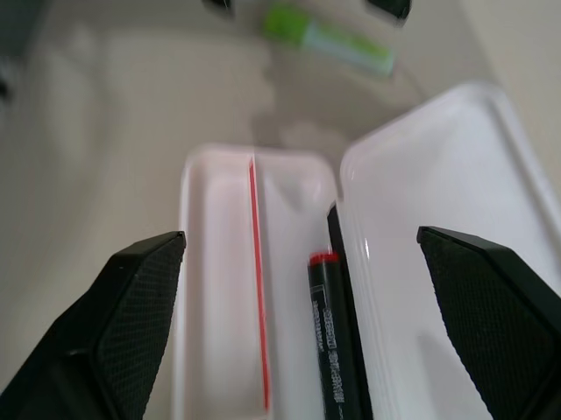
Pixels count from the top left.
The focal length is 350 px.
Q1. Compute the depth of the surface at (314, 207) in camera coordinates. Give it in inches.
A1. 8.9 in

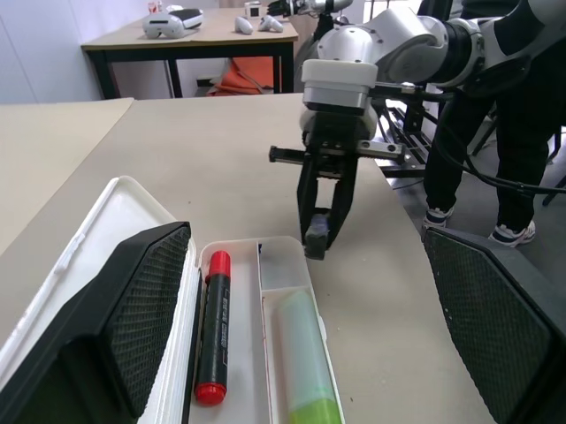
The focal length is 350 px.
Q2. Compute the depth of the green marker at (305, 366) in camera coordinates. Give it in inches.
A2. 8.8 in

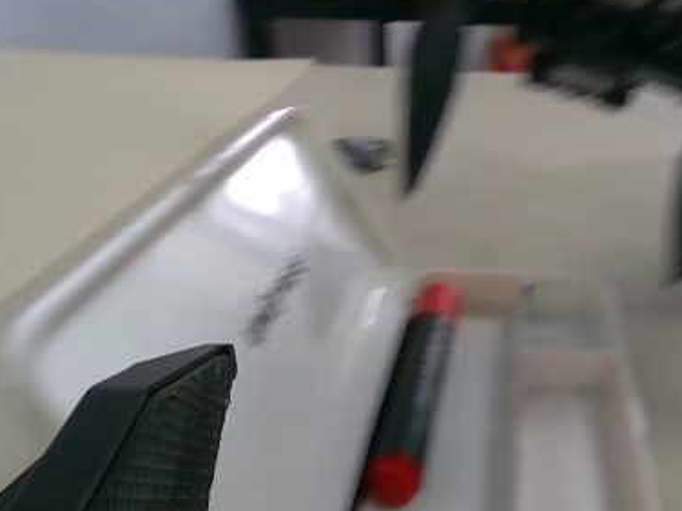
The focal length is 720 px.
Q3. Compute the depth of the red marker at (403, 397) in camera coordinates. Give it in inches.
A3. 10.1 in

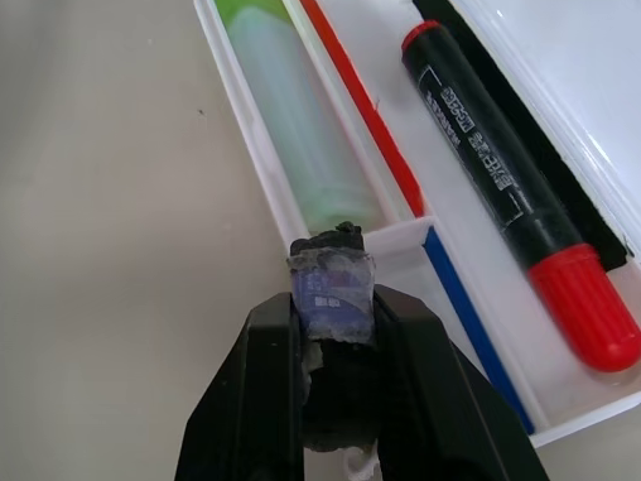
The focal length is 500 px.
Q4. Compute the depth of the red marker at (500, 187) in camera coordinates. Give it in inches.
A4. 5.8 in

